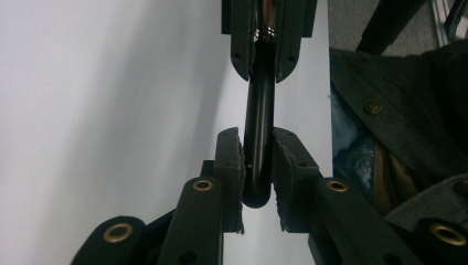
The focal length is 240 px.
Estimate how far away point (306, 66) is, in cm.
20.7
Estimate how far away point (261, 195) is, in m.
0.089
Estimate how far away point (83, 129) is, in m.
0.176
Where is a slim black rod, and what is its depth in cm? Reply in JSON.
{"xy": [261, 103], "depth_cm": 9.2}
